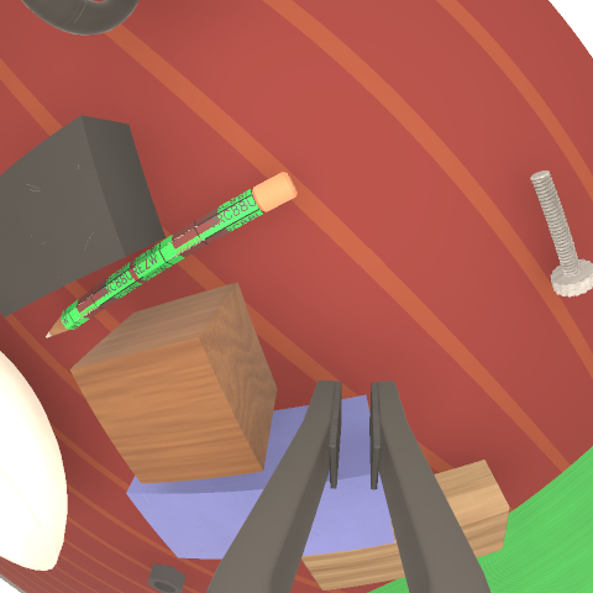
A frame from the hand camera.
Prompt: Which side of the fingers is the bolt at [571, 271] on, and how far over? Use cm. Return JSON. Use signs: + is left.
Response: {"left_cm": -8.3}

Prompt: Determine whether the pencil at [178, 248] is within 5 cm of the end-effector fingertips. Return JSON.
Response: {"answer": false}

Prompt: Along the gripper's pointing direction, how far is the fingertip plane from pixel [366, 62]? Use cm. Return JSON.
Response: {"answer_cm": 2.4}

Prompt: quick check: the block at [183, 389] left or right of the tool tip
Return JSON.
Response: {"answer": "left"}

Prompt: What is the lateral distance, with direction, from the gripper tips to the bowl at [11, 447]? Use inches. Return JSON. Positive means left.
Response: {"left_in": 4.9}

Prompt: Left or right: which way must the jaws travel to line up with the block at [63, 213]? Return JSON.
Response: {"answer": "left"}

